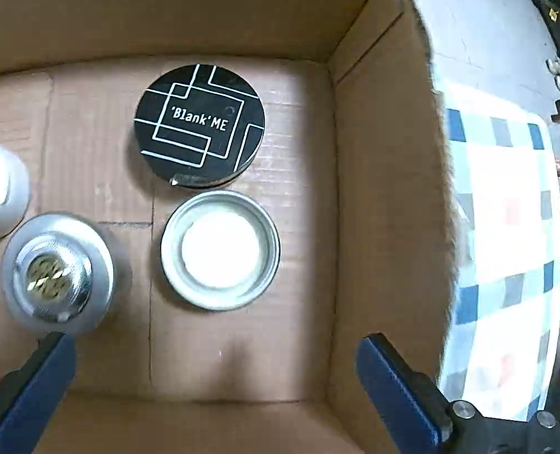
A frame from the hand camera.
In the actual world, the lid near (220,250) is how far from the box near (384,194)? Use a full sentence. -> Going straight from the lid near (220,250) to the box near (384,194) covers 9.1 cm.
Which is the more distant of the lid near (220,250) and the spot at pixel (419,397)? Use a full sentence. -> Of the two, the lid near (220,250) and the spot at pixel (419,397), the farther is the lid near (220,250).
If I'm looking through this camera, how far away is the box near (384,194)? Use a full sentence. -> Along the camera's viewing axis, the box near (384,194) is 17.3 cm out.
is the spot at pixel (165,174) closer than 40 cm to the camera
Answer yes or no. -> Yes.
